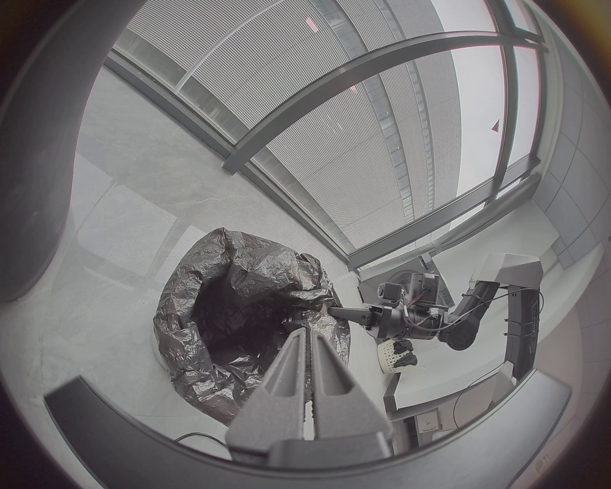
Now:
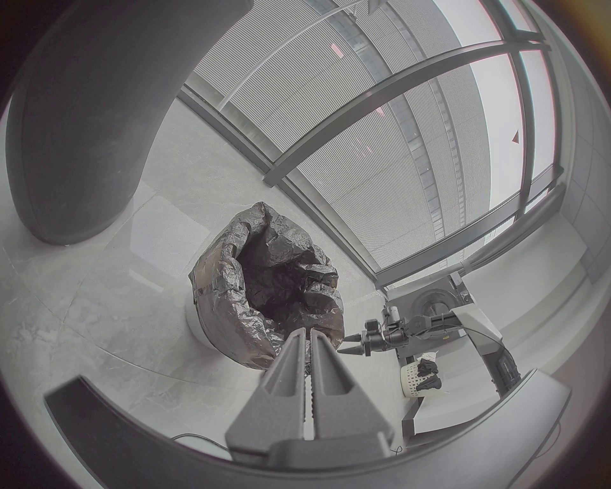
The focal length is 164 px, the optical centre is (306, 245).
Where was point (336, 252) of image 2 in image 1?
[307, 239]
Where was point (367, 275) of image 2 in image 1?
[339, 258]
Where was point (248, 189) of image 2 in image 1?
[204, 181]
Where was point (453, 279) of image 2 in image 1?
[423, 259]
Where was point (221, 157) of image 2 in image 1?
[171, 145]
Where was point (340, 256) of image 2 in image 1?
[311, 242]
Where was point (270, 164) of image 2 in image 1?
[231, 148]
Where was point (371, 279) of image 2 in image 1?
[344, 261]
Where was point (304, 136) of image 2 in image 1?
[268, 114]
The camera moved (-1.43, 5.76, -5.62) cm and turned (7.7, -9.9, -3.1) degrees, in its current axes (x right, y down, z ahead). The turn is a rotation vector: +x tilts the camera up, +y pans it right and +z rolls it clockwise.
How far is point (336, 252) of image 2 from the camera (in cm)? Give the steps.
Same point in image 1: (307, 239)
Lens distortion: small
Without the rotation = (307, 239) rotated by (-7.7, 9.9, 3.1) degrees = (335, 262)
Shift in y = 262 − 252 = 10 px
Pixels from centre = 262 − 245 = 17 px
Depth = (focal length × move down − pixels from centre × move ahead) / shift = (164 × 5.76 − 17 × (-5.62)) / 10 = (944.64 − (-95.54)) / 10 = 1040.18 / 10 = 104.0 cm
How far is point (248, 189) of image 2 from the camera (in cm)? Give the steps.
Same point in image 1: (204, 181)
Lens distortion: too large to triangulate
Estimated depth ≈ 62.2 cm
